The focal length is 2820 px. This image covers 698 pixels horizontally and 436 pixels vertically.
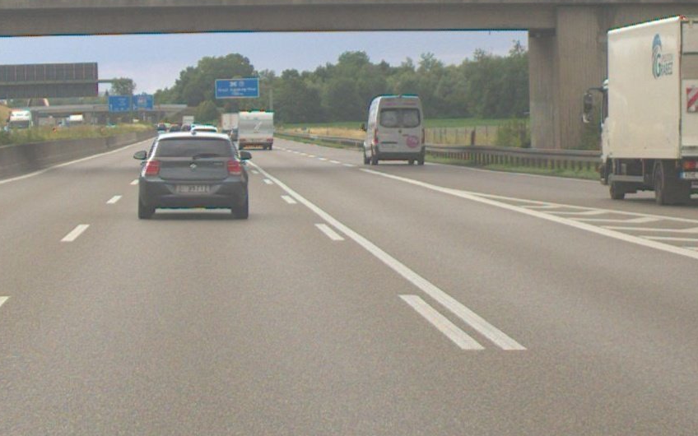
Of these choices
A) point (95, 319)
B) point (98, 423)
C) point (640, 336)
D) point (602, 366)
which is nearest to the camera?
point (98, 423)

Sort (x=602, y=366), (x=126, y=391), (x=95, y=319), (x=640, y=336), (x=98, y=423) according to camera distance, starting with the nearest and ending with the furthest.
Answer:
(x=98, y=423) < (x=126, y=391) < (x=602, y=366) < (x=640, y=336) < (x=95, y=319)

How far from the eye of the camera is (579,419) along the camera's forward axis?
14.6 m

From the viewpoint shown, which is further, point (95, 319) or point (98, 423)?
point (95, 319)

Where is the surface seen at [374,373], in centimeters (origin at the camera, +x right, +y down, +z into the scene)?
(15, 93, 1715)

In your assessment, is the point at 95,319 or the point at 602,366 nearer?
the point at 602,366

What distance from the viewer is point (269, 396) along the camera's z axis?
15.7m

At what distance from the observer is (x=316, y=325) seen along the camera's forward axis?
21.3 metres

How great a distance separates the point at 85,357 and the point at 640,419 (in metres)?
4.96

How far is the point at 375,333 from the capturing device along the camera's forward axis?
20371mm

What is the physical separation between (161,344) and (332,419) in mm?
4825

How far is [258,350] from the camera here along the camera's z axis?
19.0 m

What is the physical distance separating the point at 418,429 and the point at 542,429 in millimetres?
615

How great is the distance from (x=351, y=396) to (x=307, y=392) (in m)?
0.44

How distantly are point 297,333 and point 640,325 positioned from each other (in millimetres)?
2805

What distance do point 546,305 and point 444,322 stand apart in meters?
2.56

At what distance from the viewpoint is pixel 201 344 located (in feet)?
63.2

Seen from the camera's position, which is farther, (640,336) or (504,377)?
(640,336)

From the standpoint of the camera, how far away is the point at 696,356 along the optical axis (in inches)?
735

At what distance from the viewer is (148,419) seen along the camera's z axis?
1453 cm

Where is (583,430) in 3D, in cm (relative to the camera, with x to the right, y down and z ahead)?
(117, 105, 1411)

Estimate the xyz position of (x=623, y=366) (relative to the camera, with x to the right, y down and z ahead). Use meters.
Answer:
(1.72, 0.93, 17.82)

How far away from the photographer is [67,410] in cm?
1499
